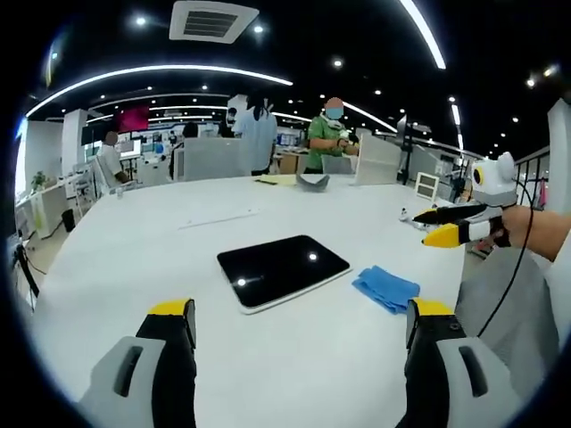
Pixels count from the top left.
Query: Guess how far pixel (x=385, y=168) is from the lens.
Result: 1.428 m
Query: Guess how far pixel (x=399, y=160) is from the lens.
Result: 1.568 m
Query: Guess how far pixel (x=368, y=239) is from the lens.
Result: 0.501 m
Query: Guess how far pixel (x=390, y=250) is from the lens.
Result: 0.452 m
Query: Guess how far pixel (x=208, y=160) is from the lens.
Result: 1.034 m
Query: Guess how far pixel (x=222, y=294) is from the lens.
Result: 0.265 m
